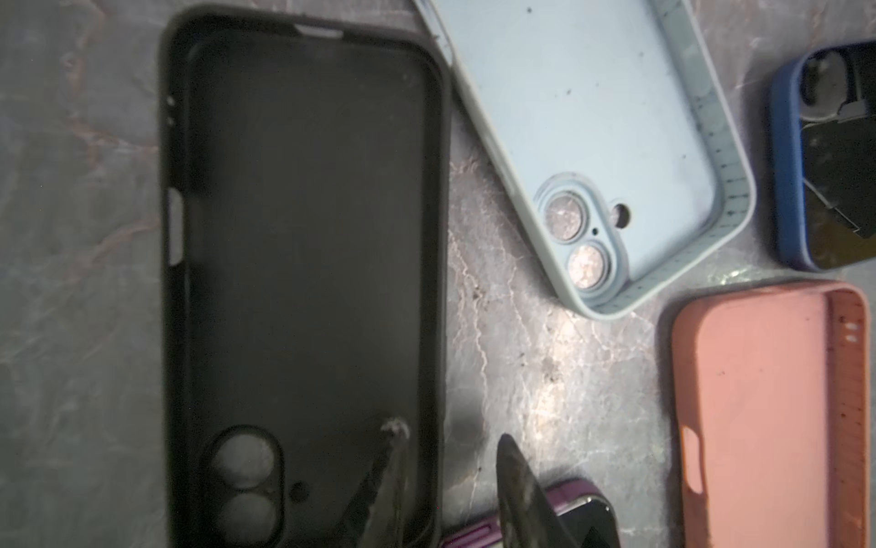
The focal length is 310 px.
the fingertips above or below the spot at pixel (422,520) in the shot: above
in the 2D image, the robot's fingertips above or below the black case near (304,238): below
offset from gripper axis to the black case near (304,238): 42 millimeters left, then 55 millimeters up
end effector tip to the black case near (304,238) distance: 73 millimeters
